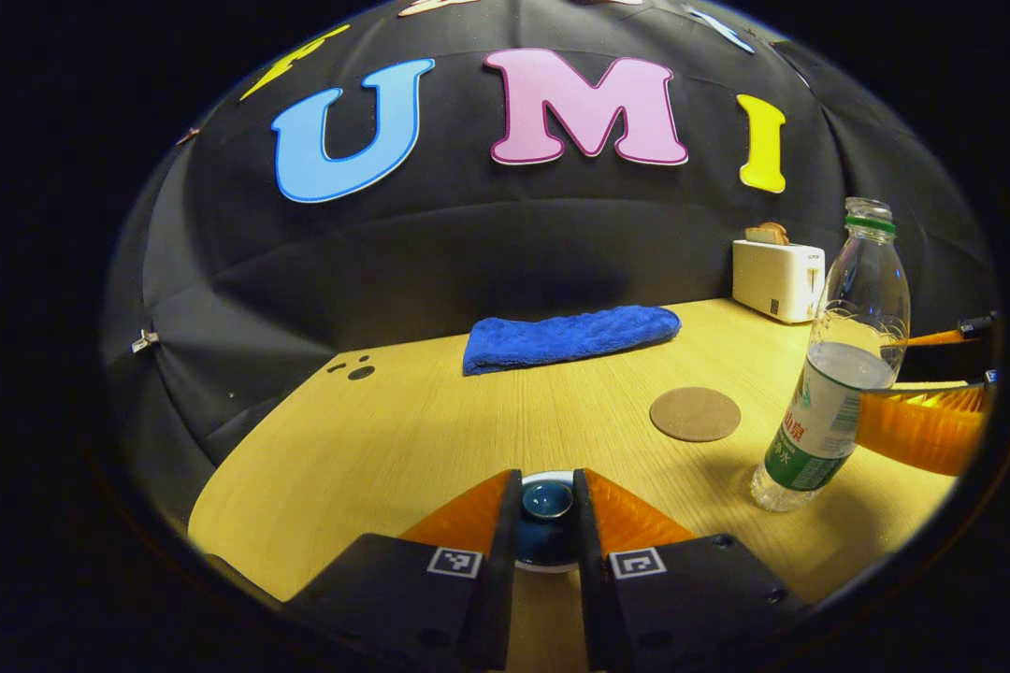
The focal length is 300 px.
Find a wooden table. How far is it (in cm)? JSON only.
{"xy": [428, 440], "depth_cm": 27.9}
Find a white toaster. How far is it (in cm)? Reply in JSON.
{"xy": [774, 276], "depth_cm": 40.5}
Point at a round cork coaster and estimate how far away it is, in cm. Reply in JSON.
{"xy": [695, 414], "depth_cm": 25.7}
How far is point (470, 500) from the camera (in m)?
0.104
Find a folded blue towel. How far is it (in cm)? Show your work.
Location: (569, 336)
Endpoints: (465, 348), (679, 319)
Size in pixels = sqrt((679 - 465)**2 + (348 - 319)**2) = 216 px
Actual size ~ 34.4 cm
Distance from the camera = focal length * actual size / size in pixels = 300 * 34.4 / 216 = 47.8 cm
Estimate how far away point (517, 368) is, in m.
0.427
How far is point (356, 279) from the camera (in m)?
0.471
